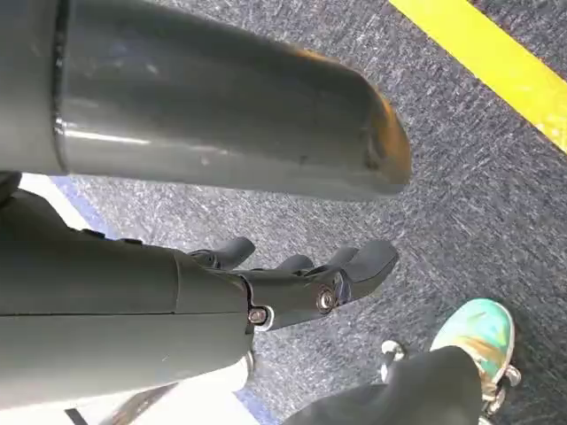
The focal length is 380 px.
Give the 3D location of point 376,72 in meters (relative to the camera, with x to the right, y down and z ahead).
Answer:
(0.164, -0.247, 0.670)

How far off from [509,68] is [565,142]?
0.449 feet

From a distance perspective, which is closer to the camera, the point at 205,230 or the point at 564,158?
the point at 564,158

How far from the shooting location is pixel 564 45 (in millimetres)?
516

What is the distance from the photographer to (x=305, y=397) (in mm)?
1135

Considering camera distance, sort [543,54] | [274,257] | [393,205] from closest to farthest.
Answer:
[543,54]
[393,205]
[274,257]

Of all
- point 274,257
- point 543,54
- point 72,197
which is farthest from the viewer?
point 72,197

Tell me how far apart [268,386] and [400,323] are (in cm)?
56.9

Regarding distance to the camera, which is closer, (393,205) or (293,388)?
(393,205)

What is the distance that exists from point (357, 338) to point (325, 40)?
2.211 ft

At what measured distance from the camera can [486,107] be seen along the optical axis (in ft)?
1.953

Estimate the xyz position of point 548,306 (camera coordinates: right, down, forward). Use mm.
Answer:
(462, 165, 652)

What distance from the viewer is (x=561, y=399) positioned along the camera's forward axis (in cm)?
70.0

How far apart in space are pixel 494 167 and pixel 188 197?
2.481ft

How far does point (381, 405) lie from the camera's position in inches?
15.42

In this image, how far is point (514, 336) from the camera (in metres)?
0.680

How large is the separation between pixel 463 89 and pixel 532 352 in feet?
1.640

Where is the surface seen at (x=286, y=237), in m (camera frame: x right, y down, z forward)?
(0.008, 0.061, 0.930)

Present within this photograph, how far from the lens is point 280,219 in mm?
918

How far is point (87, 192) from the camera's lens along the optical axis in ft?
4.434

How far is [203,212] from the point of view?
1.058 meters

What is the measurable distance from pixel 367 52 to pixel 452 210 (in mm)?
318
